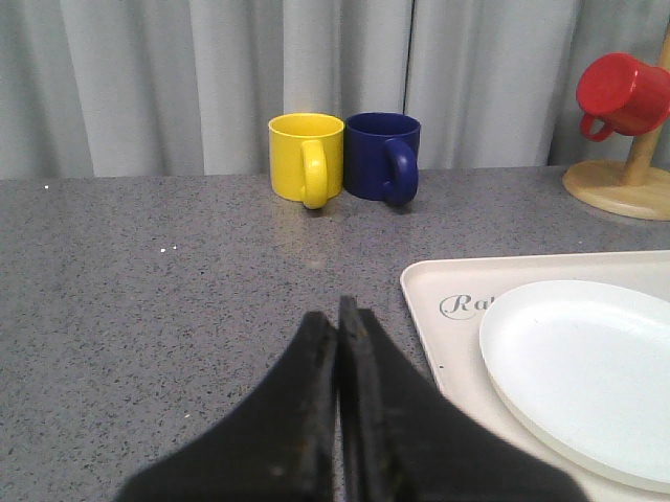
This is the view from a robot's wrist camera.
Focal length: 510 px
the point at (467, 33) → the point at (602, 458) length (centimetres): 48
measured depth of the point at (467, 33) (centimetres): 61
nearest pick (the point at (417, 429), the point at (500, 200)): point at (417, 429)
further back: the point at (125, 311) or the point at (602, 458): point at (125, 311)
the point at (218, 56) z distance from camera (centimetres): 60
